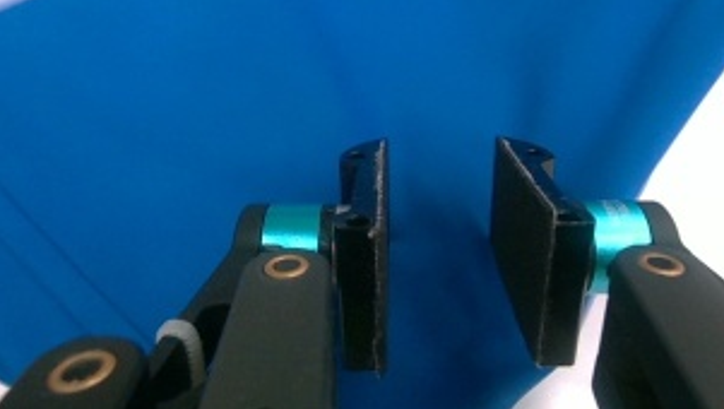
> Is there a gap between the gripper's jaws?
Yes, the two jaws are held apart.
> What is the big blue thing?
A piece of cloth
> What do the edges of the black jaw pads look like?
Scuffed and worn
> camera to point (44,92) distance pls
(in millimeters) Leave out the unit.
165
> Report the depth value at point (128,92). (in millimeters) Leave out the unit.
166
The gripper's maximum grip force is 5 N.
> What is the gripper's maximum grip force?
5 N
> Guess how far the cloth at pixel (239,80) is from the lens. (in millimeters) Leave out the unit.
166
